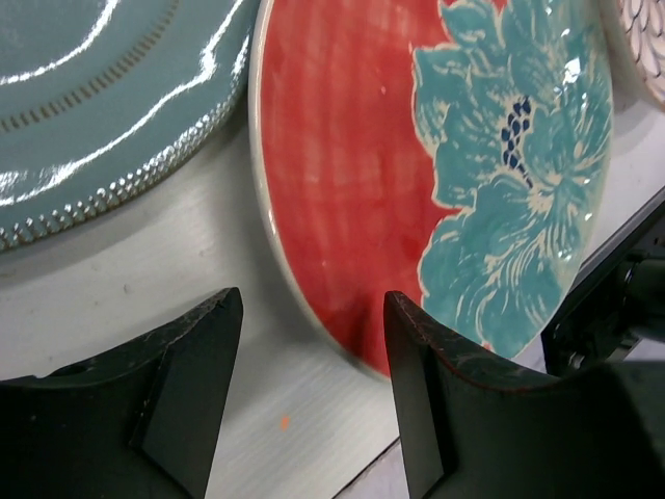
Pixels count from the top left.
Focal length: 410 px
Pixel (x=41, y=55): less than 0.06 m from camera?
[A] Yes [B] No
[B]
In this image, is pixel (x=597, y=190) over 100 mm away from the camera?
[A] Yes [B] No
[A]
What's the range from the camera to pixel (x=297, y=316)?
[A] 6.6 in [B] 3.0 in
[A]
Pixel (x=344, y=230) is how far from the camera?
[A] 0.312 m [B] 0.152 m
[B]
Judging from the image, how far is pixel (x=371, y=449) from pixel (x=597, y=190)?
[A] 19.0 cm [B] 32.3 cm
[A]
